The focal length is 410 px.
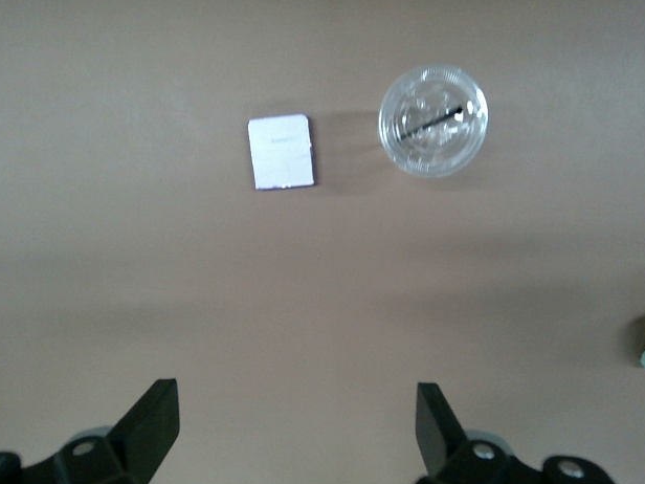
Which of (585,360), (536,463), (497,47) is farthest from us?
(536,463)

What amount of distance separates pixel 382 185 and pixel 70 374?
530 millimetres

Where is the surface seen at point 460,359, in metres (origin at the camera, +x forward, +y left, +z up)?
(0.563, -0.193, -0.165)

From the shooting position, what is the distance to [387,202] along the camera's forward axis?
524 mm

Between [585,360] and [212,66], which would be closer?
[212,66]

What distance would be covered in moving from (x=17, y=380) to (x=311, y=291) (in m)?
0.466

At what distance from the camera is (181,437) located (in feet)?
2.009

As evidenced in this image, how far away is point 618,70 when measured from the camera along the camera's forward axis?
0.476 m

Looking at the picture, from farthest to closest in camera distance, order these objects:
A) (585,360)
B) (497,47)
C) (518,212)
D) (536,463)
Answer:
(536,463) → (585,360) → (518,212) → (497,47)

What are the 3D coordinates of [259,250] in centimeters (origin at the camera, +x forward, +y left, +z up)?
(54.6, 8.5, -1.2)

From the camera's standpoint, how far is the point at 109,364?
59.2 centimetres

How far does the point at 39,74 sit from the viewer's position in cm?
51.2

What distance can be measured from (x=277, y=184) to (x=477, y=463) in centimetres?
44.6

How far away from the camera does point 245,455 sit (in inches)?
24.15

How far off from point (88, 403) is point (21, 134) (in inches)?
15.49

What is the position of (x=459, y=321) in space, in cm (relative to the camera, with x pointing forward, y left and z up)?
(55.1, -18.7, -10.8)

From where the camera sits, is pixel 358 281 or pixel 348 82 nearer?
pixel 348 82

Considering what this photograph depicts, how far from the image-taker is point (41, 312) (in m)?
0.579

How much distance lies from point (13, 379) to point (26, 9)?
510 millimetres

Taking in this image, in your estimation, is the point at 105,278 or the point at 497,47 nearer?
the point at 497,47

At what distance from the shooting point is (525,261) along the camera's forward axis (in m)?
0.529

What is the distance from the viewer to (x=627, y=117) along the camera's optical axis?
1.595ft

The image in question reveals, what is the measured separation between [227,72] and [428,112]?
26.7 cm
